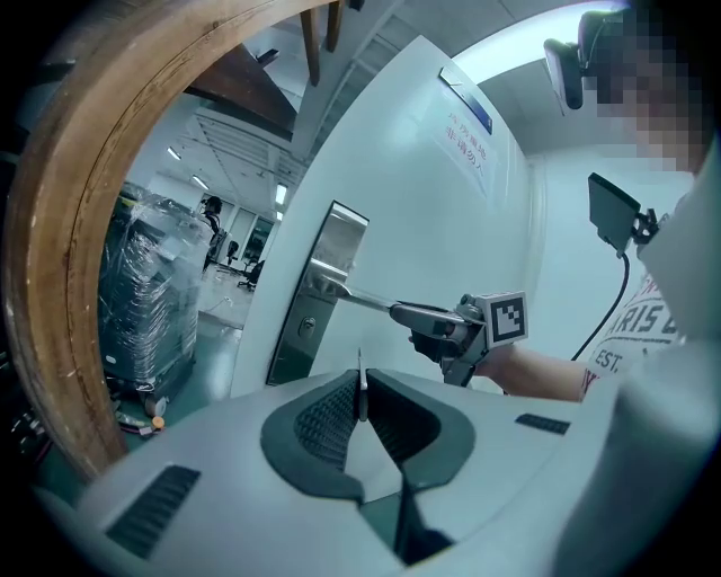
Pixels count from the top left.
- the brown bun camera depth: no brown bun visible
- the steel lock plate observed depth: 26.7 cm
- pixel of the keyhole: (303,327)
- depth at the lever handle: 23.6 cm
